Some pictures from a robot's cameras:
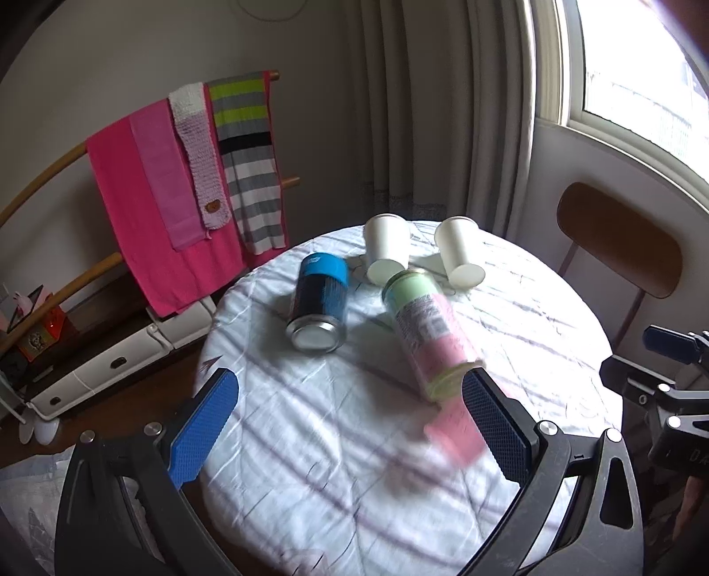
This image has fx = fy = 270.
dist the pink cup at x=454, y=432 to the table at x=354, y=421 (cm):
9.8
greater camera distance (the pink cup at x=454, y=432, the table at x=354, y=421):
table
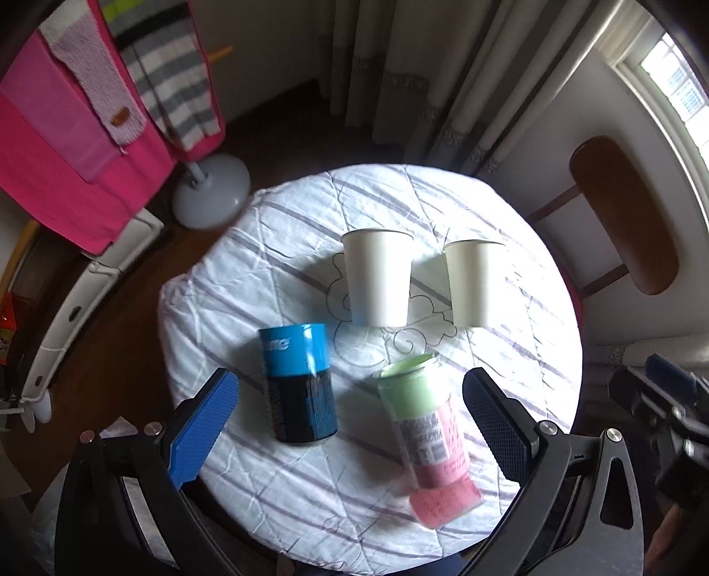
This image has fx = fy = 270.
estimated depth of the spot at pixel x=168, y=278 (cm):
98.9
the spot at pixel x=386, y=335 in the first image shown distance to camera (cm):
31.2
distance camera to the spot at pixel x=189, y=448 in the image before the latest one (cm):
6.6
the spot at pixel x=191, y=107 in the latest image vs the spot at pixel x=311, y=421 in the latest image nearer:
spot at pixel x=311, y=421 in the latest image
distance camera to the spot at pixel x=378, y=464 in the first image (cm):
20.2
